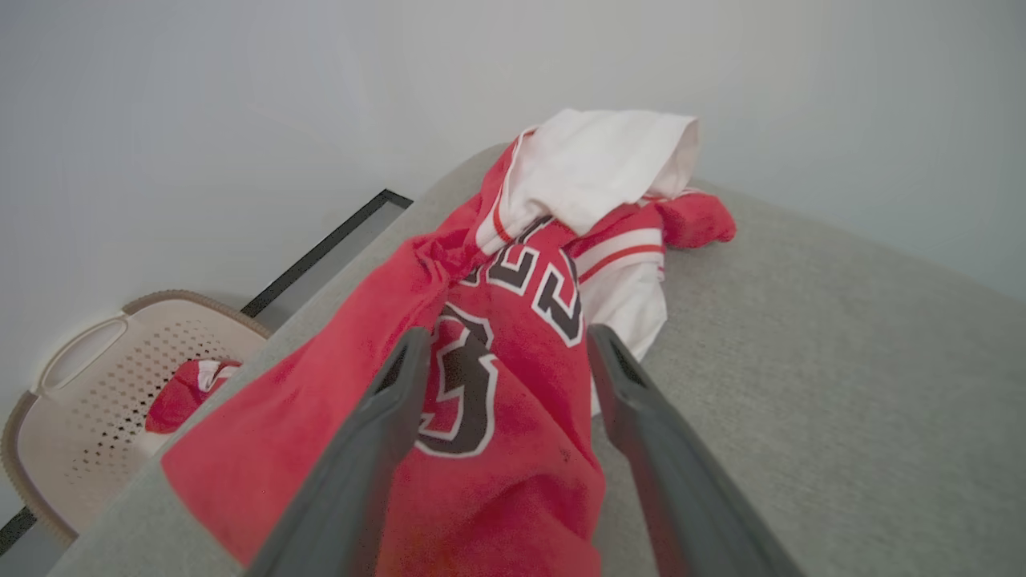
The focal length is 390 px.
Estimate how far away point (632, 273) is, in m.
0.187
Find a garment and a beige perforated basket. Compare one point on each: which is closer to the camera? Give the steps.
Garment: pixel (497, 479), depth ≈ 11.7 cm
Beige perforated basket: pixel (94, 439), depth ≈ 41.0 cm
Compare the depths: 11.7 < 41.0
Closer to the camera: garment
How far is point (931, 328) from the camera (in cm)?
20.0
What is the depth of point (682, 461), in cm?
6.5
